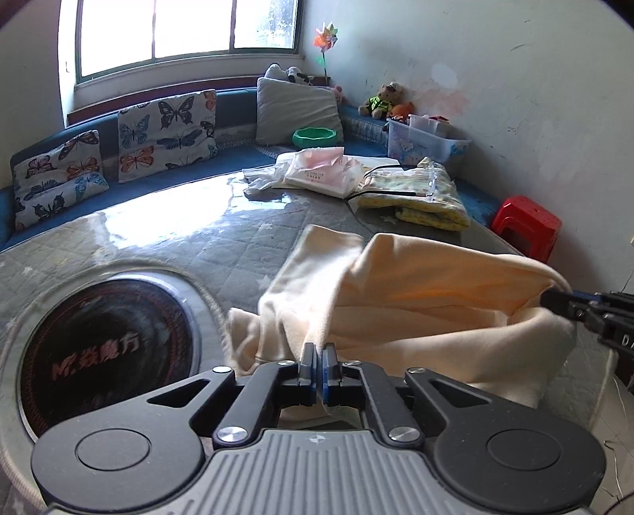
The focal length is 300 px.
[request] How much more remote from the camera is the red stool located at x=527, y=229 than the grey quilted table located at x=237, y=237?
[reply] About 0.643 metres.
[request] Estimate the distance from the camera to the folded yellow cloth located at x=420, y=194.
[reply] The depth is 0.447 metres.
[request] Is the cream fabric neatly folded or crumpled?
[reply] crumpled, partly lifted
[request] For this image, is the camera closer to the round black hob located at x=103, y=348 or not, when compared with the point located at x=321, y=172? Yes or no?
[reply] Yes.
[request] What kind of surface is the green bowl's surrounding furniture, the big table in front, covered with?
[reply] The table is covered with a shiny grey quilted cover.
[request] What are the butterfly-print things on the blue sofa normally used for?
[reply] They're cushions, used for leaning on or resting against when sitting.
